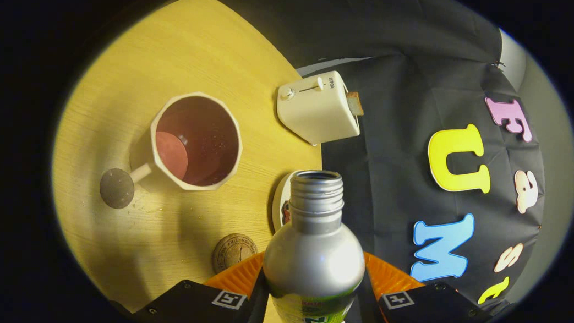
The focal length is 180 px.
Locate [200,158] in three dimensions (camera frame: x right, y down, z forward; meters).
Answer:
(-0.098, -0.007, 0.188)

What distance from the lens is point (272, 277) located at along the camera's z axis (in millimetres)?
86

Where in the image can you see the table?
(191, 48)

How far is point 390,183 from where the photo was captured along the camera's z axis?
59.2 centimetres

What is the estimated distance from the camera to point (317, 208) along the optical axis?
3.38 inches

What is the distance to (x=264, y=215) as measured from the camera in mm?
310

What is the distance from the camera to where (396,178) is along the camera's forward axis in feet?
1.925

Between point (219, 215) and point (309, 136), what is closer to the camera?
point (219, 215)

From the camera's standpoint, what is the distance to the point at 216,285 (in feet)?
0.253

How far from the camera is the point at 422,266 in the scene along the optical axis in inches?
16.95

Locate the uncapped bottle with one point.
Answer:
(315, 252)

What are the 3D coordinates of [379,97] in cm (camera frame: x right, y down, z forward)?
(40.6, -35.4, 70.8)

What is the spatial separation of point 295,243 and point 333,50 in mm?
1079

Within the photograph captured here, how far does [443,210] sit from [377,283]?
0.672m

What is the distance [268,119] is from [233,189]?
8.01 inches

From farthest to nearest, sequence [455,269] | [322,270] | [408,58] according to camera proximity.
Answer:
[408,58] > [455,269] > [322,270]

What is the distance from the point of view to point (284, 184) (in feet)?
1.159

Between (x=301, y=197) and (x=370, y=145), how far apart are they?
26.35 inches

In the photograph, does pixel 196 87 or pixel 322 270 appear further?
pixel 196 87
